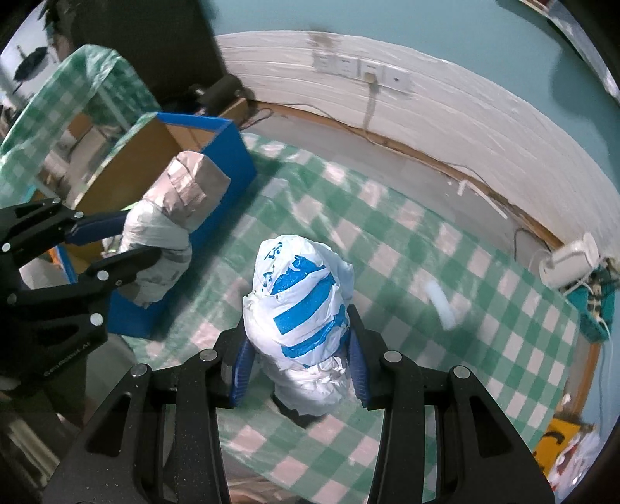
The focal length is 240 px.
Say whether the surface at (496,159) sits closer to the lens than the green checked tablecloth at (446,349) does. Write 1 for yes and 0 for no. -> 0
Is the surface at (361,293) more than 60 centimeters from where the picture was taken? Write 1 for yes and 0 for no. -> 0
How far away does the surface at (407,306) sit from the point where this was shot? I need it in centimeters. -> 26.3 centimeters
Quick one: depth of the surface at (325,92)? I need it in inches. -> 29.8 inches
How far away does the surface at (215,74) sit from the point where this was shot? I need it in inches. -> 32.8 inches
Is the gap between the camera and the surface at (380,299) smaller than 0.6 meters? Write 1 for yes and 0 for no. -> 1
